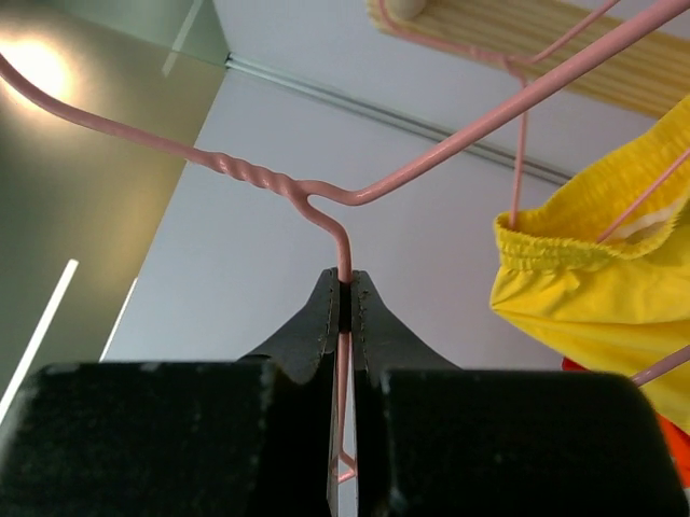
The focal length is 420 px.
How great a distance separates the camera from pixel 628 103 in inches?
11.34

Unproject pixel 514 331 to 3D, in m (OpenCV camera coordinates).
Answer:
(0.353, 0.154, 0.889)

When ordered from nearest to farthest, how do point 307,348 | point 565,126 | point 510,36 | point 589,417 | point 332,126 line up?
point 589,417 < point 307,348 < point 510,36 < point 565,126 < point 332,126

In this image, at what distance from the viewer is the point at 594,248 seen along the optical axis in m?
0.285

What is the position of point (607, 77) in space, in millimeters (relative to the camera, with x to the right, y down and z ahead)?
(177, -125, 282)

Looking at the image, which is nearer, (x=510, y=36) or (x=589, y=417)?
(x=589, y=417)

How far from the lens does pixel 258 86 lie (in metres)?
0.973

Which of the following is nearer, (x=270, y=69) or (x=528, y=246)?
(x=528, y=246)

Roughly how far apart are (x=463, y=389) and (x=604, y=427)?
0.034 feet

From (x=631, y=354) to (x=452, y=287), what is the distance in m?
0.582

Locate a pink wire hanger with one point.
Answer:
(345, 253)

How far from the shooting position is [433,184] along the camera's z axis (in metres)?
0.960

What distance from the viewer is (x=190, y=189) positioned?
0.891 meters

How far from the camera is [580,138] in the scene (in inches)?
27.87

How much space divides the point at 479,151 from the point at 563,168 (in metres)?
0.166

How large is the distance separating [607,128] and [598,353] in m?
0.487

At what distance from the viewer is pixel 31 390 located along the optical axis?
0.110 feet

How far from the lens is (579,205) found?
1.057ft
